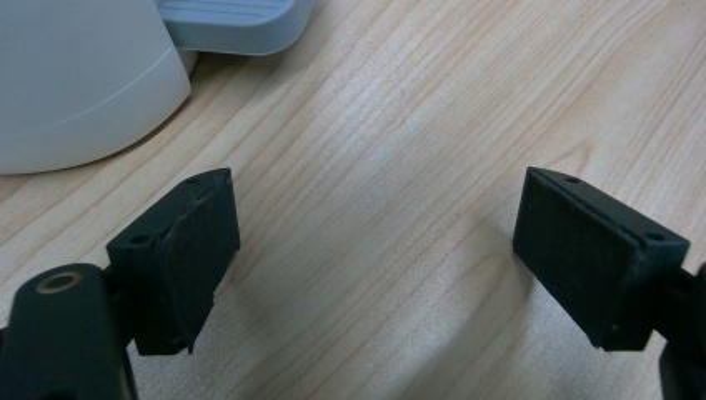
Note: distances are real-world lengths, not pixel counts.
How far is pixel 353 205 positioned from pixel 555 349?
0.065 metres

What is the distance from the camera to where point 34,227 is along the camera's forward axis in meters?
0.103

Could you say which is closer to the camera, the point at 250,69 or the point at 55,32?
the point at 55,32

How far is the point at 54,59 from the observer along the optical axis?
8.0 centimetres

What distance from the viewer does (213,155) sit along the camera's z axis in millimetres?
113

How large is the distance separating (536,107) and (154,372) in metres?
0.138

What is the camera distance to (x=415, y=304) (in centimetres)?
9.6

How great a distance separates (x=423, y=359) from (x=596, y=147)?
0.289 ft

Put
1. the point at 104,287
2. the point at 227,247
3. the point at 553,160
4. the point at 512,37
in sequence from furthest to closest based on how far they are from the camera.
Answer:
the point at 512,37 → the point at 553,160 → the point at 227,247 → the point at 104,287

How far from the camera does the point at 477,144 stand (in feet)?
0.382

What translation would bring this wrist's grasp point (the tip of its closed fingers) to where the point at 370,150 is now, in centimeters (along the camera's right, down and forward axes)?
(-0.4, -1.8, 0.3)

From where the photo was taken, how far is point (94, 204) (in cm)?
10.6

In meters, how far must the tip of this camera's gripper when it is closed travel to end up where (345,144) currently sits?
0.024

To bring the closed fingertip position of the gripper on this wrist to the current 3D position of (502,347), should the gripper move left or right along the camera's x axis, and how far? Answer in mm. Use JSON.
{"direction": "right", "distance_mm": 28}

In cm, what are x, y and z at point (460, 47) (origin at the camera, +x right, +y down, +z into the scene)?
(4.0, -5.7, 13.4)

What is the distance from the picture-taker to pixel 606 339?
0.223 feet

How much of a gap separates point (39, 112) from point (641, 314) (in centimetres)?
13.8

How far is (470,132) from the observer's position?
11.8cm

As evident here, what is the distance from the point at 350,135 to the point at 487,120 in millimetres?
46

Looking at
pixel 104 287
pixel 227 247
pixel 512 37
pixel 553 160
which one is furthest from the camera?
pixel 512 37

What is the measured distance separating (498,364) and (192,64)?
128 mm

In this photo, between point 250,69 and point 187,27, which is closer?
point 187,27

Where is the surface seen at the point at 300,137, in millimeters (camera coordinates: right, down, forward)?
(-17, -20, 117)

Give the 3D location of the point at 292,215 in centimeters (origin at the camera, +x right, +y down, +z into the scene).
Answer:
(-1.8, 0.4, 10.5)

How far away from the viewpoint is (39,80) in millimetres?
82

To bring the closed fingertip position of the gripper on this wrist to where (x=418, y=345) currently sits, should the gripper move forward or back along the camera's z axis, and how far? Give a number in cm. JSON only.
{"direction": "back", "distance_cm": 2.0}

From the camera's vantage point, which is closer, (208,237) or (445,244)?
(208,237)
